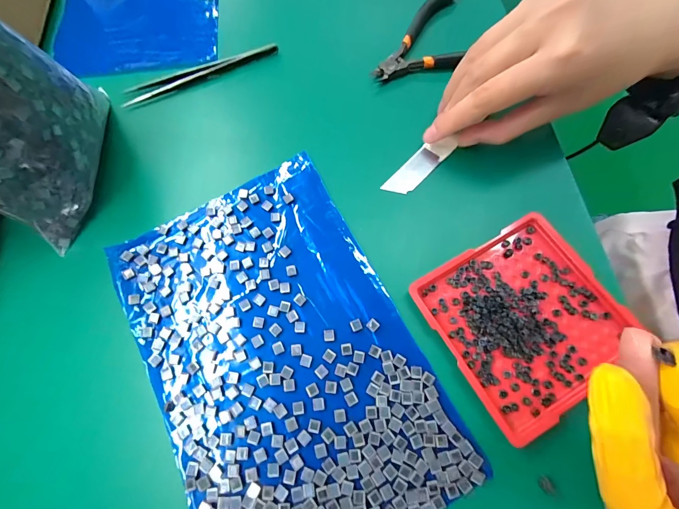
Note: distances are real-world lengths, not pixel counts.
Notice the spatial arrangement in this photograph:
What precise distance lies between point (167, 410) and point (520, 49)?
28.5 cm

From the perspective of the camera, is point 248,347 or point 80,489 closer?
point 248,347

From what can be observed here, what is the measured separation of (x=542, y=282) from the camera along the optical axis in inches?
7.94

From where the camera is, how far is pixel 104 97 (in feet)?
0.87

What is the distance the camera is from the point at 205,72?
0.881ft

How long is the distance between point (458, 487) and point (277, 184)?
0.21m

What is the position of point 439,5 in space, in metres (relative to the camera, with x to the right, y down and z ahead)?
(0.087, -0.218, 0.285)

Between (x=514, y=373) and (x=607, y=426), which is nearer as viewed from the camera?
(x=607, y=426)

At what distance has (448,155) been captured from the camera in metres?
0.23

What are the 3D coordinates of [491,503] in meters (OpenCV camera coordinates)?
(0.079, 0.129, 0.169)

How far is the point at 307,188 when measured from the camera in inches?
9.16

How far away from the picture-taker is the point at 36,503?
301 mm

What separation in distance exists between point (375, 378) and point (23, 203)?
23.6 centimetres

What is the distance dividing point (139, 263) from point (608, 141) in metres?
0.36

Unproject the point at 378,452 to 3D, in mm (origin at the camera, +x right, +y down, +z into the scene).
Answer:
(21, 107, 176)

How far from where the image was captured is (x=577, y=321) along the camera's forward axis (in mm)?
193

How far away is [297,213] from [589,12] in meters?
0.19

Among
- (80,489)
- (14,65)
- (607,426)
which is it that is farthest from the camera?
(80,489)

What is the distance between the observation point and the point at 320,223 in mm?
222

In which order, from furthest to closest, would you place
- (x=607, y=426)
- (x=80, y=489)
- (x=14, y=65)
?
1. (x=80, y=489)
2. (x=14, y=65)
3. (x=607, y=426)

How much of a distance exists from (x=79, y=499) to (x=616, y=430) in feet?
1.45

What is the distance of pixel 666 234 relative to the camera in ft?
1.09
